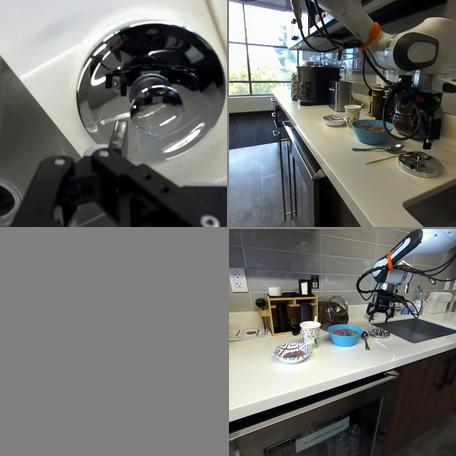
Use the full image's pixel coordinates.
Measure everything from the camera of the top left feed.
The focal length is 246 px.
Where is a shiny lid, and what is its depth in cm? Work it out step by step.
Position in the image: (202, 109)
Edges: (87, 59), (216, 122)
Size in the image = √((216 - 87)² + (122 - 59)²) = 144 px
True size ≈ 13.1 cm
Distance from the camera = focal length × true size / size in the image = 246 × 13.1 / 144 = 22.4 cm
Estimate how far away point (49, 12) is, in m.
0.186
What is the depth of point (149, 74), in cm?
20.0
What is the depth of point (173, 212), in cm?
7.3
